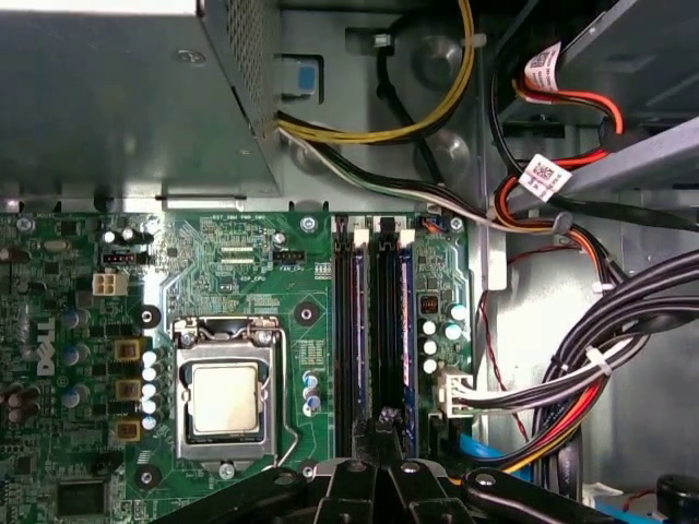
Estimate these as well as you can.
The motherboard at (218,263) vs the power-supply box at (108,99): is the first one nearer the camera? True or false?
false
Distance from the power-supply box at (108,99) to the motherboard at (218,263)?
~11.3 centimeters
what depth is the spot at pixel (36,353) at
~20.0 centimeters
